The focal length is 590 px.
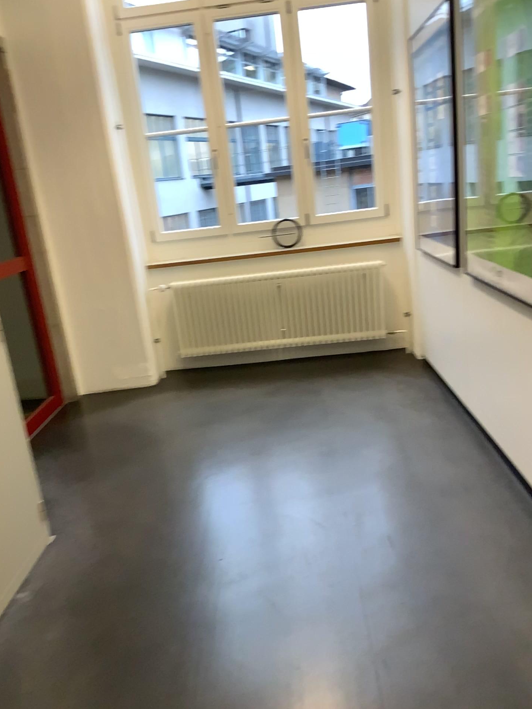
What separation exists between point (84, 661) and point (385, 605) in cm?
99

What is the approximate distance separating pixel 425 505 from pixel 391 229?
2.54 m

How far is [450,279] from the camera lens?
3.26 meters

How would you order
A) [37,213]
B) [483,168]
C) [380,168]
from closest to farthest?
[483,168]
[37,213]
[380,168]

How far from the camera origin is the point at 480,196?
2.54m

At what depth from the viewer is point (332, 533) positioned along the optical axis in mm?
2420

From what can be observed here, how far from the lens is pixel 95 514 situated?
2.75 meters

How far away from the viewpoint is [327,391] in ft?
13.2

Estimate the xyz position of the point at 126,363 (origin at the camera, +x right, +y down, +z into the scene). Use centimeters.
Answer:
(-106, 7, 451)

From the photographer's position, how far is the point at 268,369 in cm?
463

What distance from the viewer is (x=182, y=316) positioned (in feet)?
14.9

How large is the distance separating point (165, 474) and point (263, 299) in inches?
73.7

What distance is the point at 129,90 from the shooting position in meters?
4.39

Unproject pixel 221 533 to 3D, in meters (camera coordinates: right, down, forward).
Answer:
(-0.19, 0.76, 2.51)

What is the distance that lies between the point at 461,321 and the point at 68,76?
297cm

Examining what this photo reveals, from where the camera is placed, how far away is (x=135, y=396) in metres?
4.37

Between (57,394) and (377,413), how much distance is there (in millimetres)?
2242

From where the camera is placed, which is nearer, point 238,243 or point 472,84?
point 472,84

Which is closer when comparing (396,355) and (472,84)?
(472,84)

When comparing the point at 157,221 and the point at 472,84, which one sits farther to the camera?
the point at 157,221

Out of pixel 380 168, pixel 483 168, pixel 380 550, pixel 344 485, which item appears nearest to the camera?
pixel 380 550

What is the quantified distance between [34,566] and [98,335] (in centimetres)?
224

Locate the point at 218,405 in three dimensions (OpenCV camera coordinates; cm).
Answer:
(-32, 34, 400)
